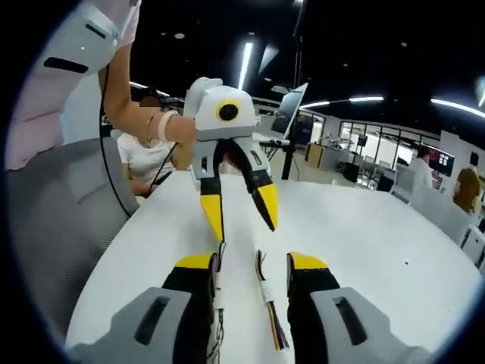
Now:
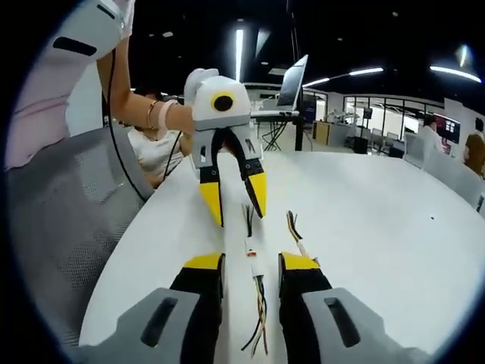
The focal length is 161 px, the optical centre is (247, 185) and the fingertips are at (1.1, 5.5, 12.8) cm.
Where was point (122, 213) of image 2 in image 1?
[107, 226]
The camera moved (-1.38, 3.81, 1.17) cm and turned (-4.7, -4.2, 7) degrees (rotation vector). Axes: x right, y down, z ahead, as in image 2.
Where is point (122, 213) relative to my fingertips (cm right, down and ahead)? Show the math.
Match in image 1: (107, 226)
Lens distortion: too large to triangulate
Depth by eye ≈ 20.8 cm
Right of the camera ≈ -21.3 cm
Down from the camera ≈ 4.8 cm
Offset = (right, down, depth) - fingertips = (-21.3, 4.8, 20.8) - (1.1, 5.5, 12.8) = (-22.4, -0.7, 8.0) cm
If I closed now, would that point be between the fingertips? no
